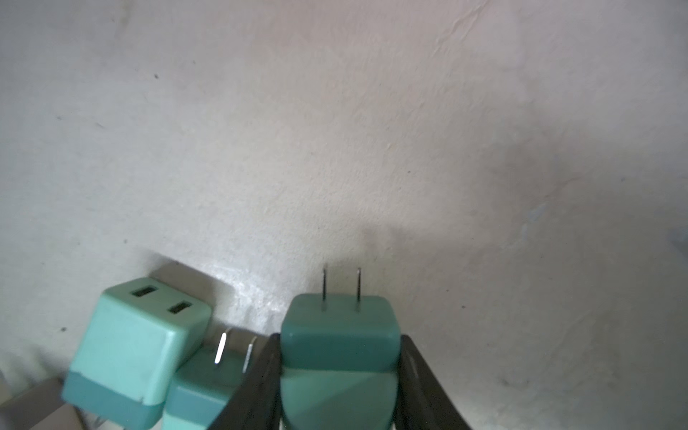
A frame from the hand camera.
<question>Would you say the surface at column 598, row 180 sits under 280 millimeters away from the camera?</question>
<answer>yes</answer>
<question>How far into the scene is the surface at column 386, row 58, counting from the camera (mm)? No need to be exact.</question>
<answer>119 millimeters</answer>
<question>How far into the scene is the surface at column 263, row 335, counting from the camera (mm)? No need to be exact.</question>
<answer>123 millimeters</answer>
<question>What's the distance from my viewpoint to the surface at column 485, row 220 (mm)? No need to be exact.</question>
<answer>119 millimeters</answer>
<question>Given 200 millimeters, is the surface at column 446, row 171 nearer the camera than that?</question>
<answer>yes</answer>
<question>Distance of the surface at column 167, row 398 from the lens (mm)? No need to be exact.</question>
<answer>100 millimeters</answer>
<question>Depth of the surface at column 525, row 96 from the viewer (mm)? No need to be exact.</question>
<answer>117 millimeters</answer>
